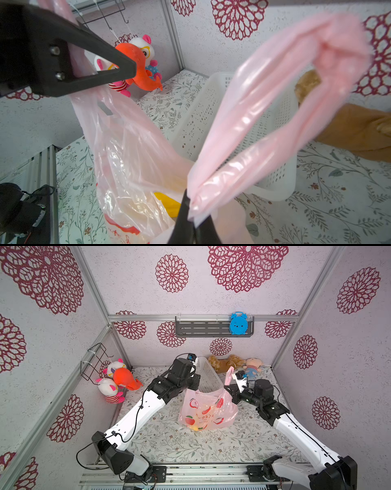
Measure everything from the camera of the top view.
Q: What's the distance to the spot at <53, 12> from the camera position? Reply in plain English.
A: The spot at <53, 12> is at a depth of 11 centimeters.
